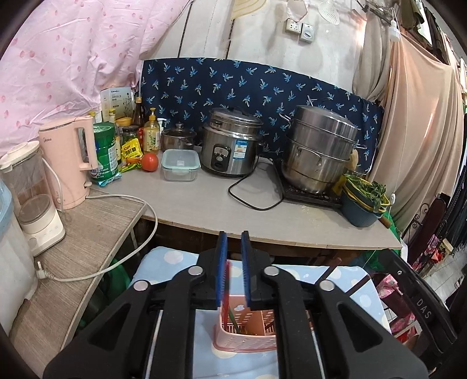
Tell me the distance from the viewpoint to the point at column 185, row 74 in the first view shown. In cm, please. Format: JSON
{"result_cm": 78.0}
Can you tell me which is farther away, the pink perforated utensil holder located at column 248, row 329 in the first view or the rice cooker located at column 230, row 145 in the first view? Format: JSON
{"result": "rice cooker"}
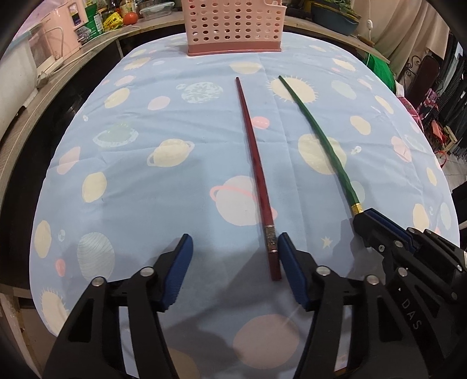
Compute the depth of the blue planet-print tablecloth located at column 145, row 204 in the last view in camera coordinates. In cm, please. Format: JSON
{"result_cm": 13.4}
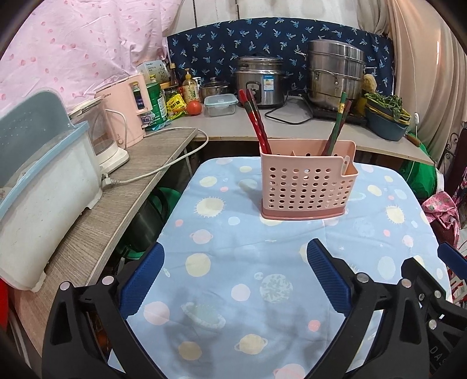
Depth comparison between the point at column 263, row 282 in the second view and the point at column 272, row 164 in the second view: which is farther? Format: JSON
{"result": "point at column 272, row 164 in the second view"}
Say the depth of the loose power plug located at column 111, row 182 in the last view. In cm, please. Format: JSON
{"result_cm": 35.5}
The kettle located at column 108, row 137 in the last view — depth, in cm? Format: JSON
{"result_cm": 48.9}
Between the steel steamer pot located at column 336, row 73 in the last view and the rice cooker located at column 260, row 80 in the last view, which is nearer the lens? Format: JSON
{"result": "steel steamer pot"}
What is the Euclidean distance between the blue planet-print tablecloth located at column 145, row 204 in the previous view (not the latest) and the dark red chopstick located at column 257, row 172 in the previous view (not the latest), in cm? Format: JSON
{"result_cm": 9.6}
